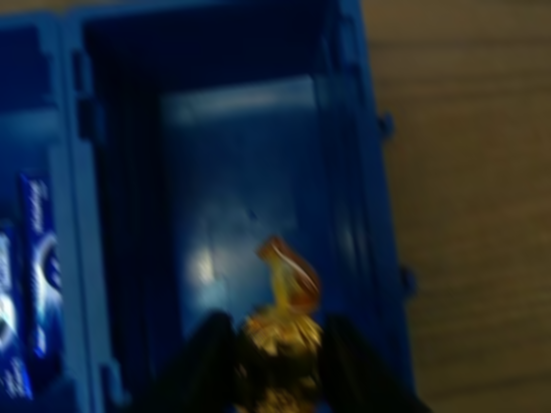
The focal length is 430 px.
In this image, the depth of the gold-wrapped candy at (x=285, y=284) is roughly 9cm.
